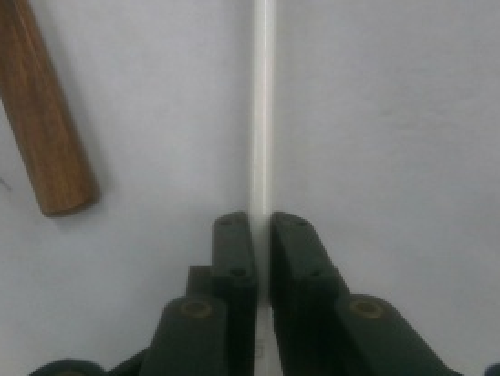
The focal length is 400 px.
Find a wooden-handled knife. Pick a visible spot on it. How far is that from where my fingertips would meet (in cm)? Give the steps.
Where the fingertips would meet: pixel (255, 240), depth ≈ 11.2 cm
Wooden-handled knife: pixel (2, 17), depth ≈ 10.2 cm
Ahead = object depth - fingertip depth = 10.2 - 11.2 = -1.0 cm
Right of the fingertips ≈ -6.6 cm
Down from the fingertips ≈ -5.8 cm
Total distance = √(ahead² + right² + down²) = √((-1.0)² + (-6.6)² + (-5.8)²) = 8.8 cm
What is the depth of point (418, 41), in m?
0.112
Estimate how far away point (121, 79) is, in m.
0.114
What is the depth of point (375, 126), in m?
0.115
